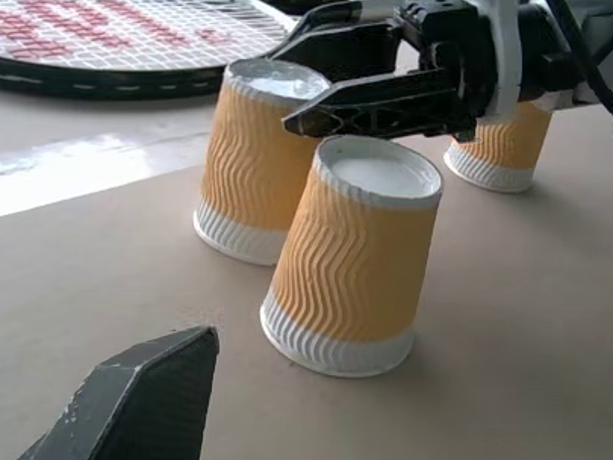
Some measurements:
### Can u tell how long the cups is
10.0 centimetres.

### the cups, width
5.9 centimetres.

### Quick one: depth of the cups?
23.4 centimetres.

